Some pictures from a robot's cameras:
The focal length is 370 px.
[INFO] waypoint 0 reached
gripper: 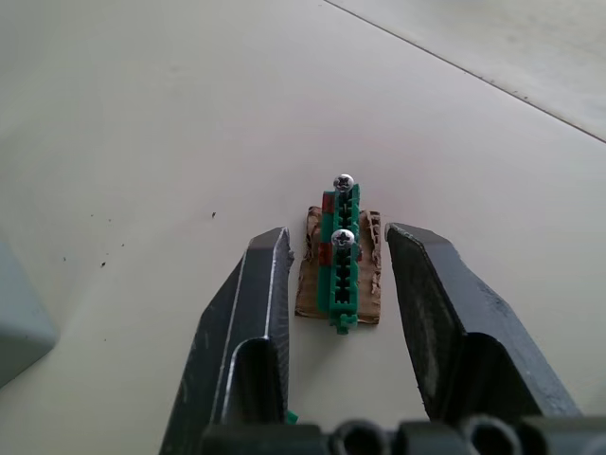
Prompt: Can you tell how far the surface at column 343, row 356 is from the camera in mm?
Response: 114 mm

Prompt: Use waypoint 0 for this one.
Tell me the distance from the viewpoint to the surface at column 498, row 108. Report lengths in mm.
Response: 161 mm

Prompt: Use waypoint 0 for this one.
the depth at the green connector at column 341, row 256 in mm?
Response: 118 mm

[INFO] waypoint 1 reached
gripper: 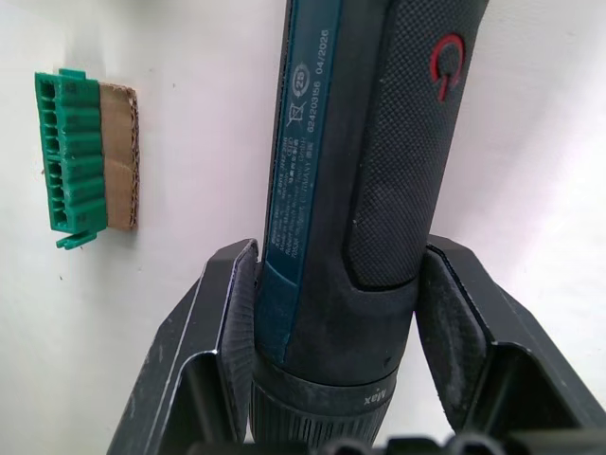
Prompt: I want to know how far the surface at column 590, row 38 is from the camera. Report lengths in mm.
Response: 78 mm

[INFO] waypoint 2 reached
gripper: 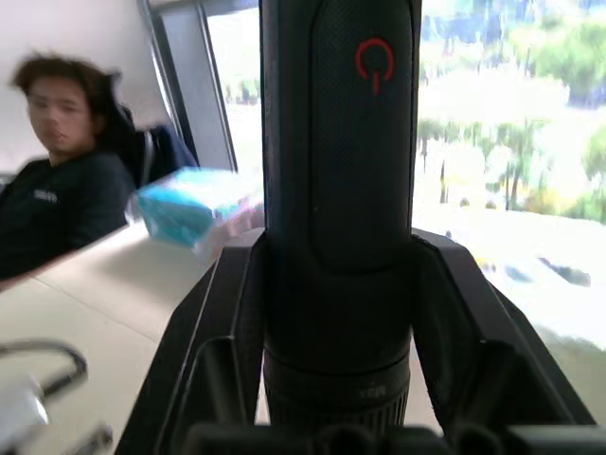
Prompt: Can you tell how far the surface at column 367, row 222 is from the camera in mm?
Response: 77 mm

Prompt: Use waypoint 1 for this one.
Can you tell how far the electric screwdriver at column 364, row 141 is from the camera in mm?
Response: 66 mm

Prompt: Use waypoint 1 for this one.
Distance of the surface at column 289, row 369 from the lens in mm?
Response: 85 mm

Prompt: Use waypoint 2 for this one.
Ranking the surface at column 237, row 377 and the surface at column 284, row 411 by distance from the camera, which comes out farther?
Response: the surface at column 284, row 411

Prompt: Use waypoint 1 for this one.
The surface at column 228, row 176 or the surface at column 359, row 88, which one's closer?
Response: the surface at column 359, row 88

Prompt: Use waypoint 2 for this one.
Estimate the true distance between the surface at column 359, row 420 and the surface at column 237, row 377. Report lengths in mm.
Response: 39 mm

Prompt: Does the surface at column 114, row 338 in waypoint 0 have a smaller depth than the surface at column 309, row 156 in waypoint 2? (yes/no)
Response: no

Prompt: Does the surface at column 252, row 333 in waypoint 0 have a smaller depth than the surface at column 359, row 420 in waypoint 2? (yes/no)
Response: yes

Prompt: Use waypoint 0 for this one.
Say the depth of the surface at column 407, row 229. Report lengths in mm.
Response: 94 mm

